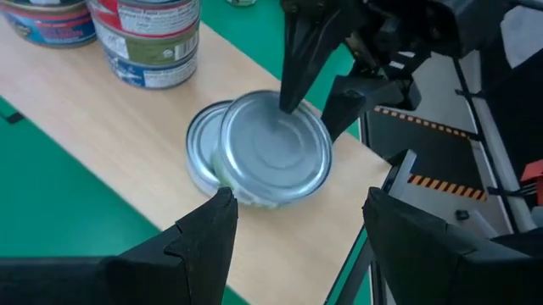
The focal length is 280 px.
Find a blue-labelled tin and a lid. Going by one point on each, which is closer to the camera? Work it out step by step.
Blue-labelled tin: at (146, 76), depth ≈ 24.3 cm
Lid: at (274, 142), depth ≈ 19.8 cm
Depths: 19.8 < 24.3
Closer to the camera: lid
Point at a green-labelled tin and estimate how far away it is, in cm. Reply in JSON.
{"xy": [148, 51], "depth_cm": 21.8}
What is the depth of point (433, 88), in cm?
209.7
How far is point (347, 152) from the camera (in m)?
0.29
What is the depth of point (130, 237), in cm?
32.9
